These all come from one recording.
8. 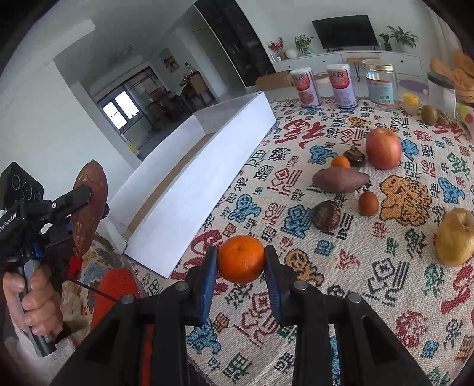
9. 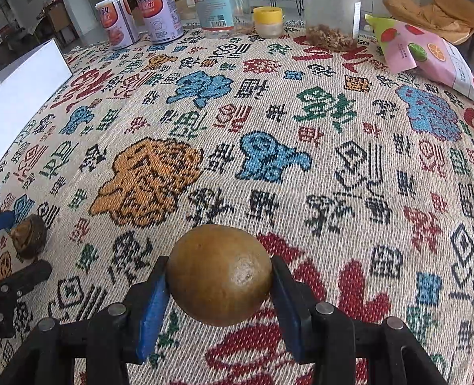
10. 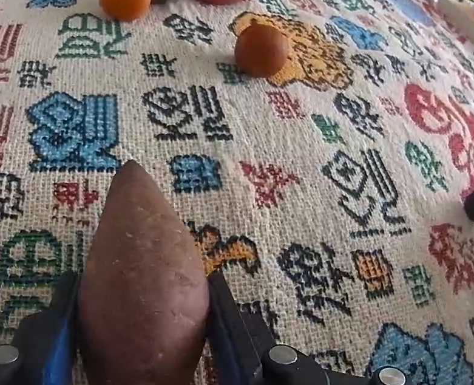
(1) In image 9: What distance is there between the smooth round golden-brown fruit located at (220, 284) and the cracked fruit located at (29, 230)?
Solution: I'd say 17.5cm.
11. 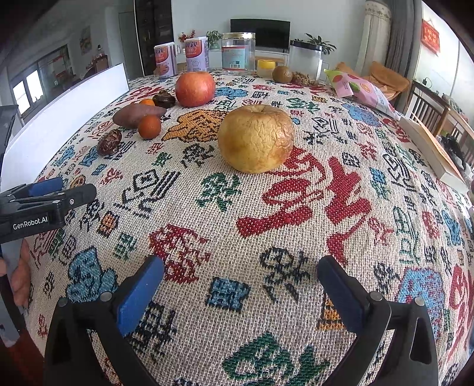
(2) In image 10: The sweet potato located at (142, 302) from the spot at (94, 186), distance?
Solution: Best guess: 7.1cm.
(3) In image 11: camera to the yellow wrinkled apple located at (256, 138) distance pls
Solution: Maybe 12.7cm.
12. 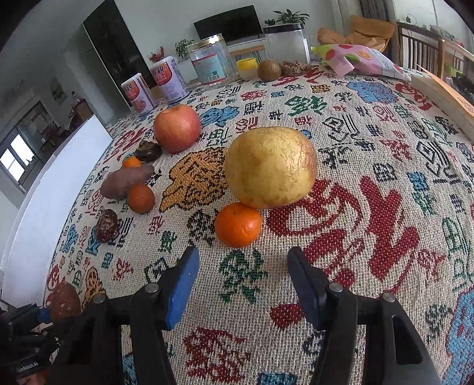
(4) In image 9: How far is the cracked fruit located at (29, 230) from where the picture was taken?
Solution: Approximately 14.9cm.
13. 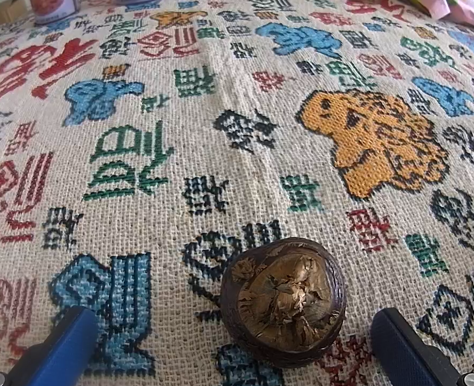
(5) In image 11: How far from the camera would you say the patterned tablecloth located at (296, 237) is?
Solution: Approximately 12.3cm.
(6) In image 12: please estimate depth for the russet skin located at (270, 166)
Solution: That's 10.7cm.
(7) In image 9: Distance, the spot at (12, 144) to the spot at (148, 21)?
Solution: 32.1cm or so.
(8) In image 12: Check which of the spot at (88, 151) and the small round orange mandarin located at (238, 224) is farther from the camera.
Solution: I'd go with the spot at (88, 151).
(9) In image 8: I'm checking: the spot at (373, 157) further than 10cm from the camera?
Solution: Yes.
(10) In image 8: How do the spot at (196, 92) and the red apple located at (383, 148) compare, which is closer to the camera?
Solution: the red apple located at (383, 148)
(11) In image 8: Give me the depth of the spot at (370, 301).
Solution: The spot at (370, 301) sits about 13.6cm away.
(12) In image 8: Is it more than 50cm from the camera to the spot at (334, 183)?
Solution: No.
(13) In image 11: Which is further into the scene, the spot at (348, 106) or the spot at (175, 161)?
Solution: It's the spot at (348, 106).
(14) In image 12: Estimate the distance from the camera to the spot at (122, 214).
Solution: I'd estimate 21.1cm.
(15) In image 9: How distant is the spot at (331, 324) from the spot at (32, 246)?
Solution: About 21.6cm, straight-line.
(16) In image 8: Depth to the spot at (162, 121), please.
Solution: Roughly 447.9cm from the viewpoint.
